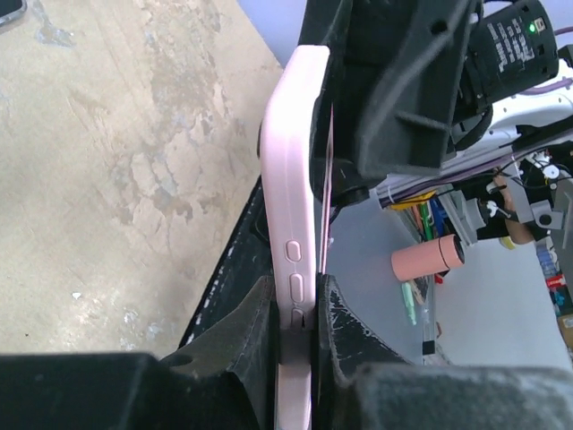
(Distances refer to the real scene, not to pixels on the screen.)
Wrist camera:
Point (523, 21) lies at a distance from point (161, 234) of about 33.3 centimeters.
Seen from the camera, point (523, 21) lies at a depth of 22.6 centimeters.
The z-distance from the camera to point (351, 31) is 19.4 centimeters.
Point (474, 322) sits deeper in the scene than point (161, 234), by 211.7 centimeters.
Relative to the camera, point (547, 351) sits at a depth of 216.2 centimeters.
